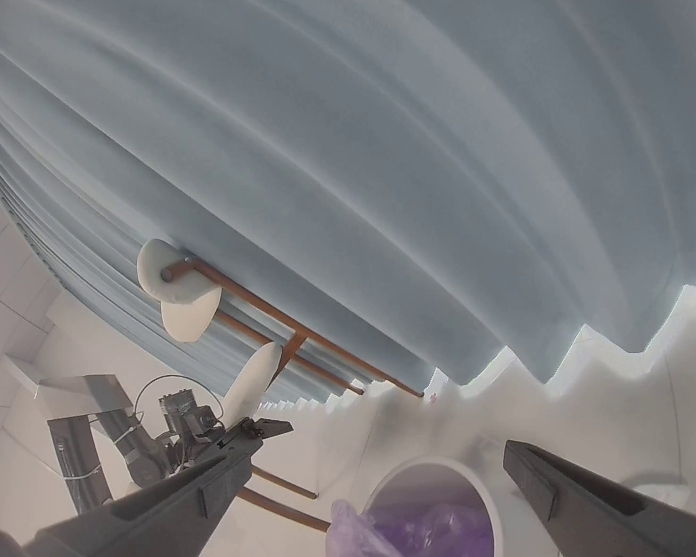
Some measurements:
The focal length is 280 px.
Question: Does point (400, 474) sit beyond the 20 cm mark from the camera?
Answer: yes

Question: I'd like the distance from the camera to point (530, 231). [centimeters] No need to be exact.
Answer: 31 cm.

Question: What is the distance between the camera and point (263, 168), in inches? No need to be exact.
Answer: It's about 17 in away.

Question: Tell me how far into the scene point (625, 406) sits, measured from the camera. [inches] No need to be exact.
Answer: Approximately 11 in.

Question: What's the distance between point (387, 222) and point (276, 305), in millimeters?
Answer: ~375 mm

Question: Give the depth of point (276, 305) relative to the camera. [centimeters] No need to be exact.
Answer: Looks like 61 cm.

